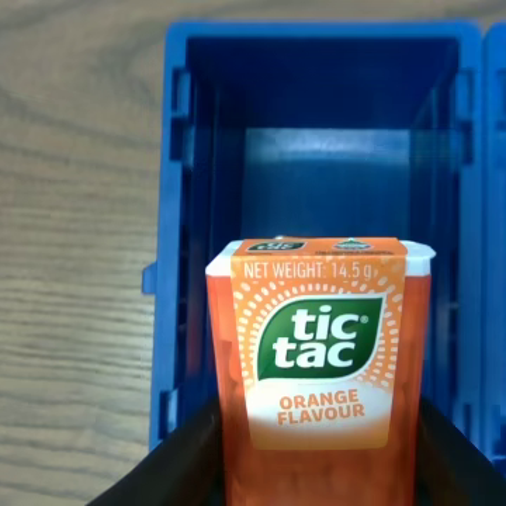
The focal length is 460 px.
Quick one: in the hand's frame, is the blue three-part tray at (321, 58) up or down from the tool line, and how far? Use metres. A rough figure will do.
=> Up by 0.07 metres
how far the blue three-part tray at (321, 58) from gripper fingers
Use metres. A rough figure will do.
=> 0.12 metres
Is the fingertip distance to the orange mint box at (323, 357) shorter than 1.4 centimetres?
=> No
